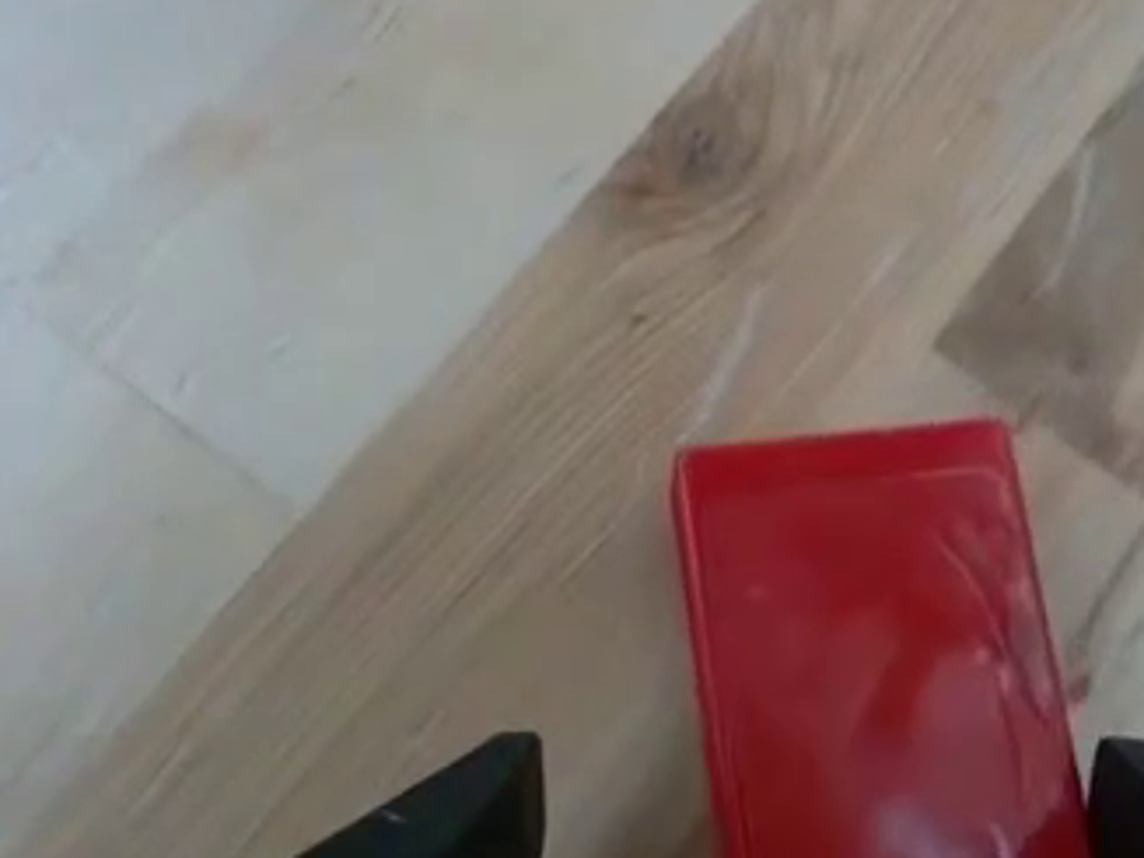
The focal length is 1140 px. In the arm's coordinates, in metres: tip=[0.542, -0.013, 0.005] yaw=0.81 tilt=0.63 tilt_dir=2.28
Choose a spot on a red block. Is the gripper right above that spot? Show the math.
Red block: pixel (893, 761)
Where the gripper would land: (823, 783)
Error right in the image ≈ 0.006 m
Error up in the image ≈ 0.002 m
Image right, in the arm's axes = (cos(yaw), sin(yaw)) = (cos(0.81), sin(0.81)) = (0.689, 0.724)
Image up, in the arm's axes = (-sin(yaw), cos(yaw)) = (-0.724, 0.689)
Move = error right × image right + error up × image up = 0.006 × (0.689, 0.724) + 0.002 × (-0.724, 0.689) = (0.003, 0.006) m
Target = tip + move = (0.542, -0.013) + (0.003, 0.006) = (0.545, -0.007) m
Distance to move = √(0.003² + 0.006²) = 0.007 m
Lined up (within 0.02 m)? 0.007 < 0.02, so yes
